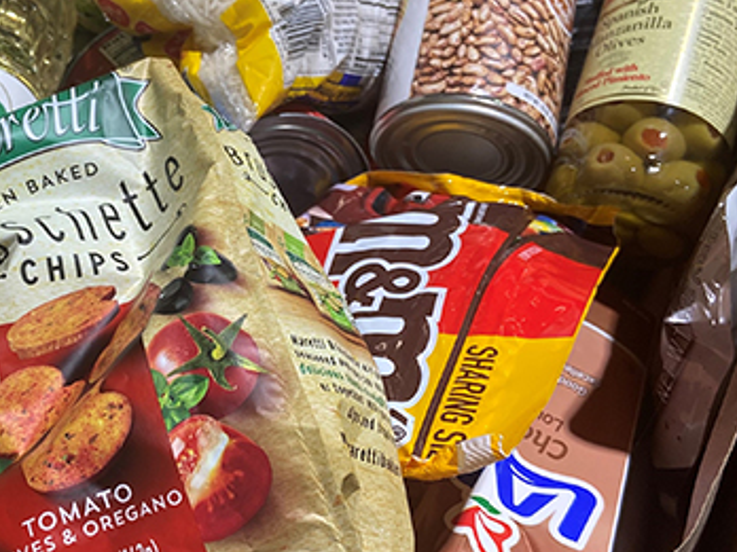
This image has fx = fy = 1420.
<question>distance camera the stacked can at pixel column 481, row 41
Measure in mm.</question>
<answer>About 551 mm.</answer>
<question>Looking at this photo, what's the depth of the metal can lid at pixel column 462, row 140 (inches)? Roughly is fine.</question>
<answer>About 22 in.</answer>
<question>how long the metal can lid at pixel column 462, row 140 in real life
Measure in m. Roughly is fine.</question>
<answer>About 0.07 m.</answer>
